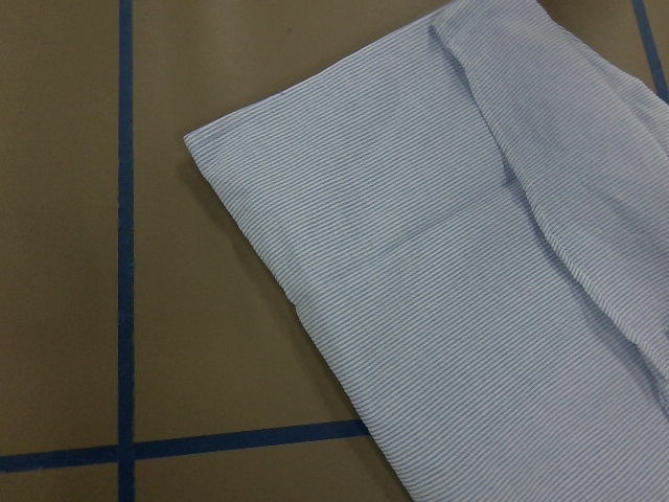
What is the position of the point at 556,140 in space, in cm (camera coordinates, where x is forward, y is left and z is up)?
(34.7, -15.8, 8.1)

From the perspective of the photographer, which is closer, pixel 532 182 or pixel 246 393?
pixel 246 393

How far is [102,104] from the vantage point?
0.34 m

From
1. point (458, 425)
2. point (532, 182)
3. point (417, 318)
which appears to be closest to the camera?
point (458, 425)

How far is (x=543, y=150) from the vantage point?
345mm

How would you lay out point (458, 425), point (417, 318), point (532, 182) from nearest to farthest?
point (458, 425) → point (417, 318) → point (532, 182)

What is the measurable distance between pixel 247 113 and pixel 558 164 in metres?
0.22

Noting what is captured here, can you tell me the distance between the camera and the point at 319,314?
0.31m

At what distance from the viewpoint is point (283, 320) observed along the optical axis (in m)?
0.31

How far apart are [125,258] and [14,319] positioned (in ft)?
0.25

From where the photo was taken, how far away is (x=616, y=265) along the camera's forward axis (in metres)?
0.33

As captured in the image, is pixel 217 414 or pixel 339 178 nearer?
pixel 217 414

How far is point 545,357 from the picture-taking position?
304mm

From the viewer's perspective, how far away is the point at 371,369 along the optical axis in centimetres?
30.2

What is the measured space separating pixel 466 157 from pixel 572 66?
0.11m

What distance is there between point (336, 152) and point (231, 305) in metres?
0.13

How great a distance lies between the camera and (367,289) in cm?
31.4

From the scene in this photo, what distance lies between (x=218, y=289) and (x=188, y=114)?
0.12 meters

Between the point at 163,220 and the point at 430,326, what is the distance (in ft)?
0.61

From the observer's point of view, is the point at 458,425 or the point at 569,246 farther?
the point at 569,246

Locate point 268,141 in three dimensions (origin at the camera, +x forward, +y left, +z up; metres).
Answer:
(0.332, 0.046, 0.077)

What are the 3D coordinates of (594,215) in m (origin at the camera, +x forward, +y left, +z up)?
(0.335, -0.179, 0.026)

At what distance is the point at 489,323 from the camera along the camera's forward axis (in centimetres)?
31.1
